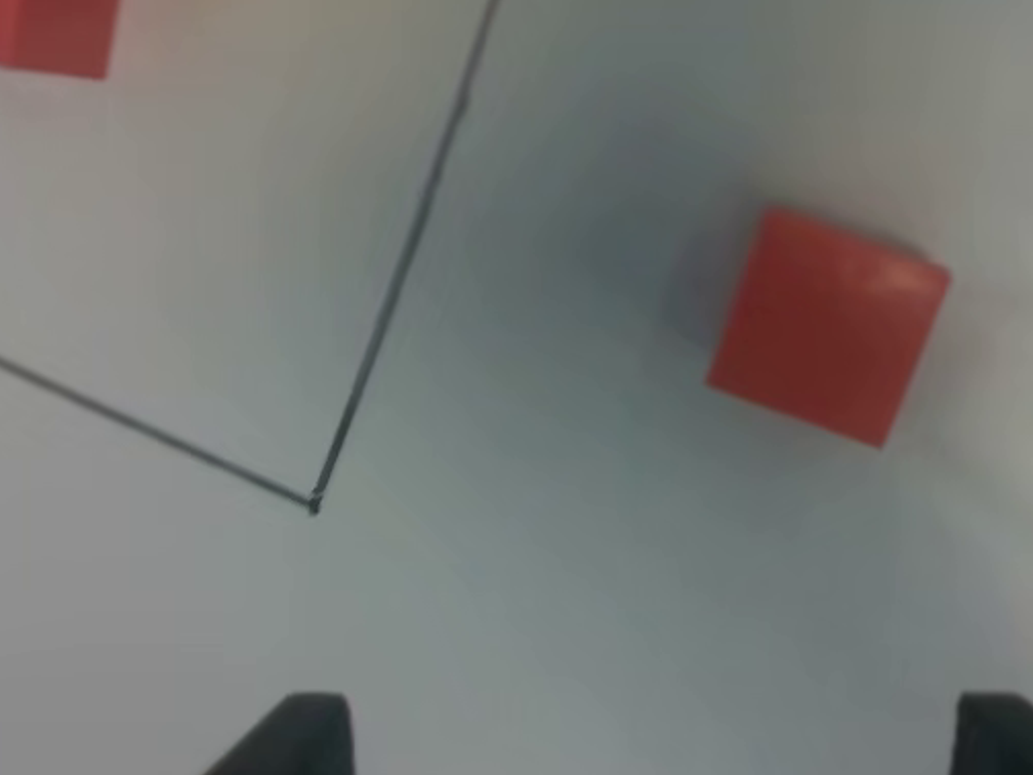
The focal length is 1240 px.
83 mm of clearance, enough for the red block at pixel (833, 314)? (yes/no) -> Yes
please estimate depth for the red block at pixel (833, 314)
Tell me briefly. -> The red block at pixel (833, 314) has a depth from the camera of 259 mm.
